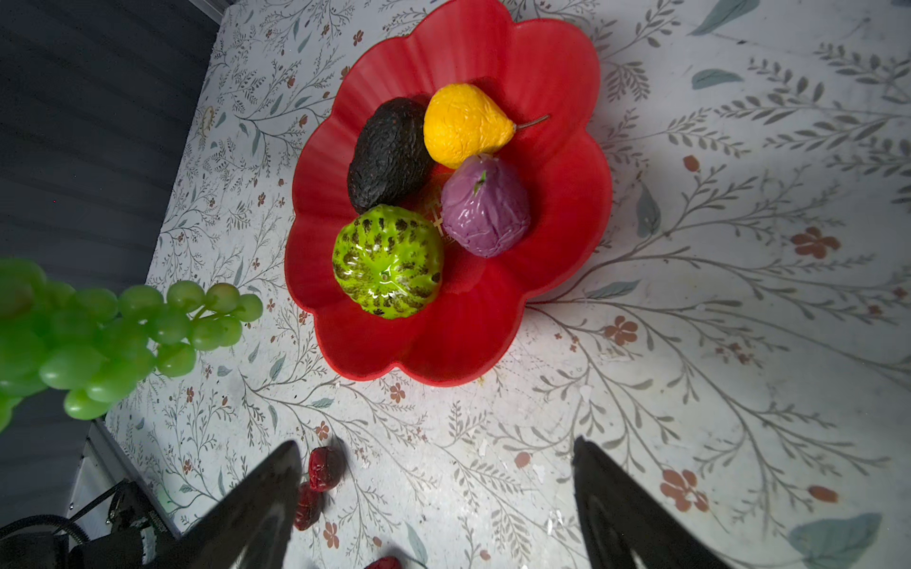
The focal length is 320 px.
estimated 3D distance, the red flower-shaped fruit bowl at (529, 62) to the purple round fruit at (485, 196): 4 inches.
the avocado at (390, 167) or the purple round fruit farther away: The avocado.
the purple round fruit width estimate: 2 inches.
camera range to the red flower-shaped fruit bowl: 8 inches.
